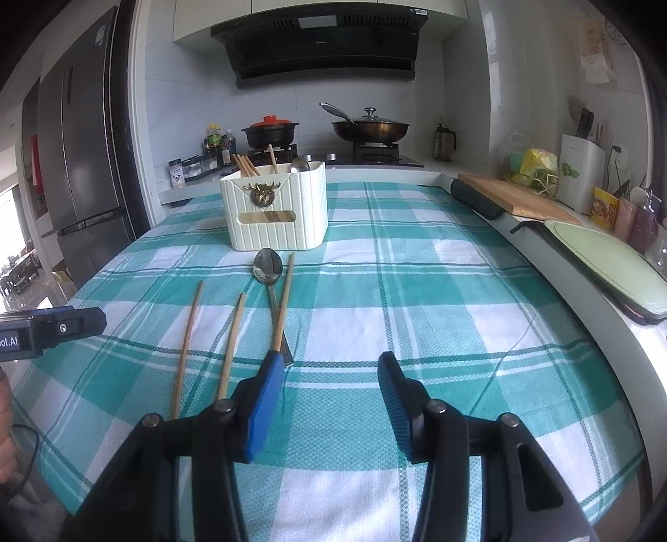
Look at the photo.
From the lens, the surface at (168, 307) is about 29.8 centimeters away.
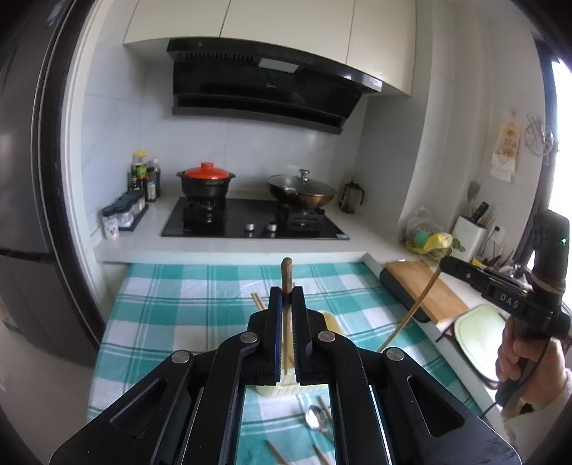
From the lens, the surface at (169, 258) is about 64.6 centimeters away.
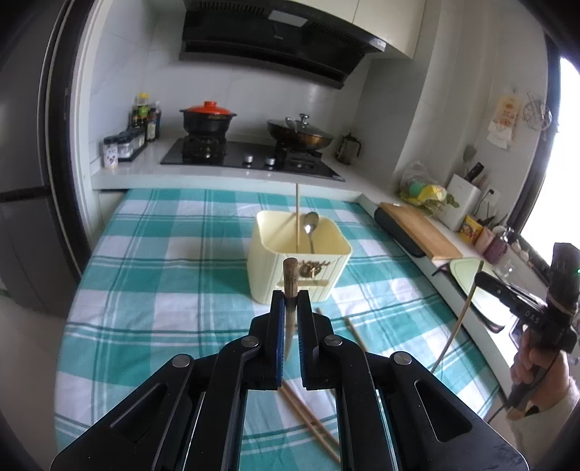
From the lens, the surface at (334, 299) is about 45.5 centimeters away.
